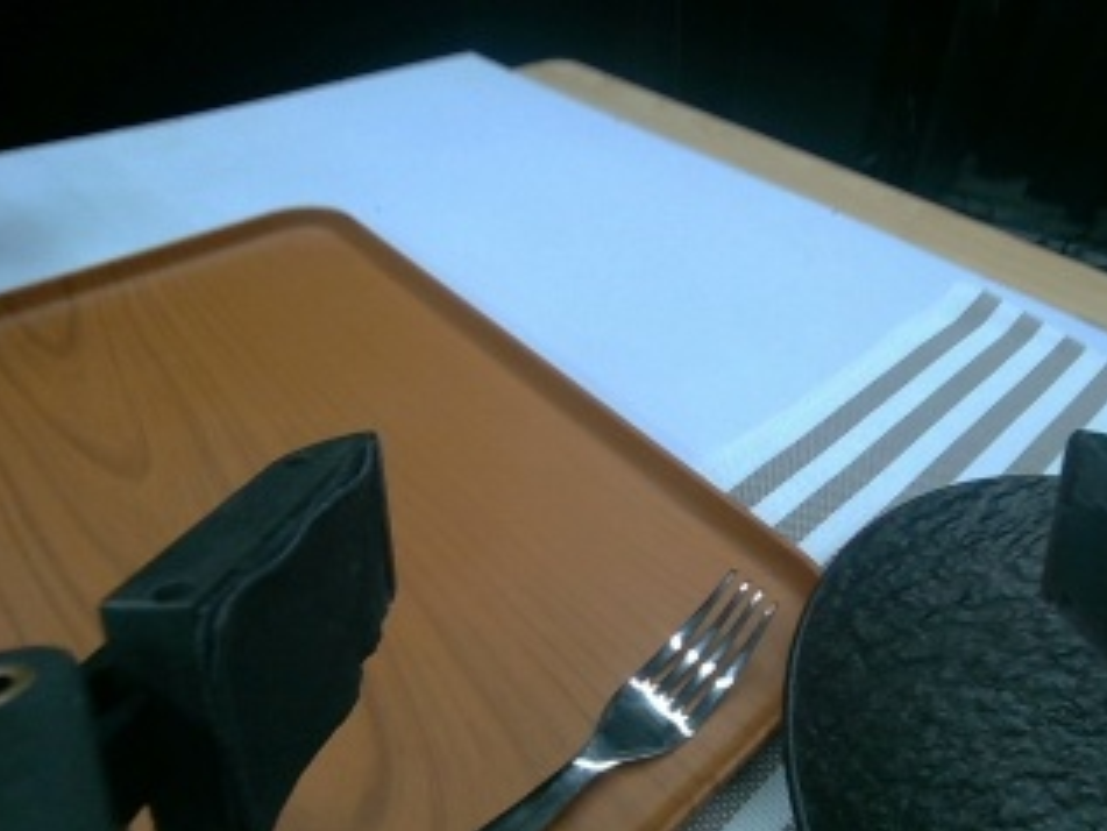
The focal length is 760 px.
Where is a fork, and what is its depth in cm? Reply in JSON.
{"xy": [661, 707], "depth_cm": 22.0}
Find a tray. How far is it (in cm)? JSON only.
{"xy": [116, 385], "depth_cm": 32.2}
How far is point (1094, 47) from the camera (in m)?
1.53
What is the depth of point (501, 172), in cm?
49.6
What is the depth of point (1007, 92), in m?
1.68
